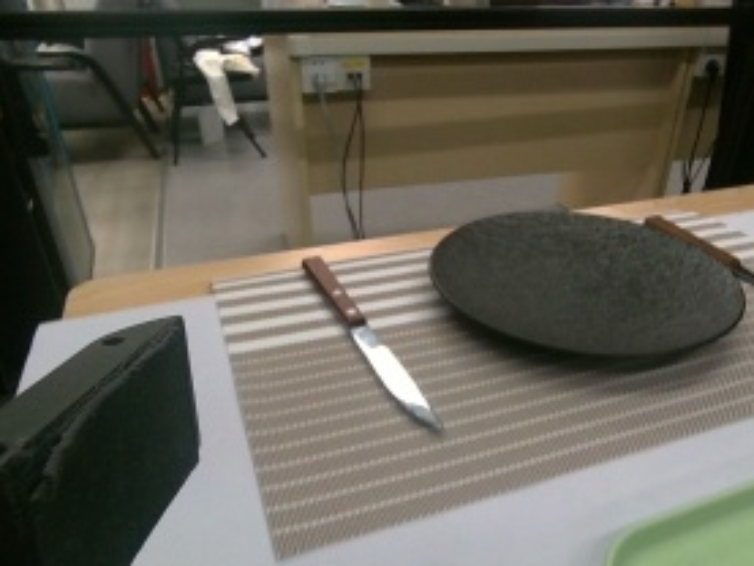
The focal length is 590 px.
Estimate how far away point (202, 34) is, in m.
0.97
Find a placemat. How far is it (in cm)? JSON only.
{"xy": [548, 412], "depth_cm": 31.4}
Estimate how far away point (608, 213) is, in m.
0.62
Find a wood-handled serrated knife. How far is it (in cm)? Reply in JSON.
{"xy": [398, 385], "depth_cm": 32.7}
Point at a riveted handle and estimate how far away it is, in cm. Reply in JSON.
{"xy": [314, 265], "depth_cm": 43.6}
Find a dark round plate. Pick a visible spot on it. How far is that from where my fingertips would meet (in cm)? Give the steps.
Where the fingertips would meet: at (473, 337), depth ≈ 11.2 cm
Dark round plate: at (583, 284), depth ≈ 42.4 cm
Forward = object depth − fingertip depth = 42.4 − 11.2 = 31.2 cm
Right of the fingertips ≈ 10.7 cm
Down from the fingertips ≈ -3.2 cm
Straight-line distance = √(forward² + right² + down²) = √(31.2² + 10.7² + (-3.2)²) = 33.1 cm
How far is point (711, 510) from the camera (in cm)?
24.6
